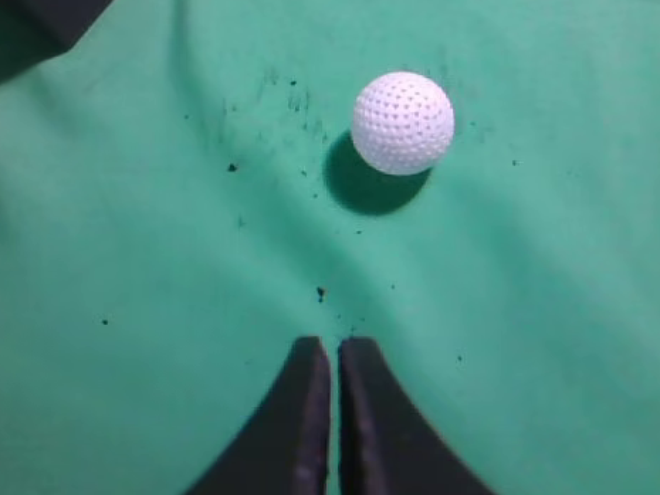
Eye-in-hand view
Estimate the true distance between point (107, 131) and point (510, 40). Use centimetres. 17.7 centimetres
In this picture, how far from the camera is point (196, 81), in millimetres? 301 millimetres
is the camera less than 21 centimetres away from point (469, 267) no
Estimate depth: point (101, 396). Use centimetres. 27.2 centimetres
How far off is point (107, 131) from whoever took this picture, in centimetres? 30.1 centimetres
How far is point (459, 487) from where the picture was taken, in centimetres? 7.6 centimetres
